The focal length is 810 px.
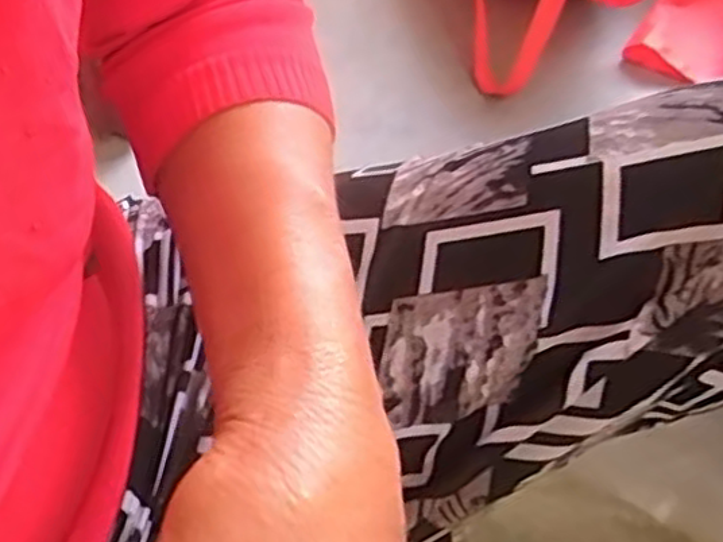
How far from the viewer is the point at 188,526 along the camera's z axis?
0.178m

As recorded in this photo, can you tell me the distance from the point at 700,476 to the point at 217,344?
269 millimetres

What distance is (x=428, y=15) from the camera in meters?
1.002

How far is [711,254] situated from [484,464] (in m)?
0.106

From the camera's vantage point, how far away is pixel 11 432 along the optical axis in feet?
0.737

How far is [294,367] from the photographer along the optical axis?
0.201 meters

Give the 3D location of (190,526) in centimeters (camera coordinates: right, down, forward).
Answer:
(-3.7, 5.3, 17.7)

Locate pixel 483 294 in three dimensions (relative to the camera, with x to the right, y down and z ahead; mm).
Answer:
(43, 7, 320)

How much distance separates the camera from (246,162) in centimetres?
24.6

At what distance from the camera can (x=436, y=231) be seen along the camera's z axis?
1.101 feet

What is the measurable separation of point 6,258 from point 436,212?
19.0cm

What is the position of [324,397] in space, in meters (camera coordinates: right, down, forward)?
(-0.010, 0.029, 0.199)

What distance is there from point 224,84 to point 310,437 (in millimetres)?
128

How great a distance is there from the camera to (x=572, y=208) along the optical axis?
32.0cm

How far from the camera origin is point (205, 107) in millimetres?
263

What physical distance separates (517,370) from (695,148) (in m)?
0.104

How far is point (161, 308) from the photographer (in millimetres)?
349

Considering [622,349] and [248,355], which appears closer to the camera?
[248,355]
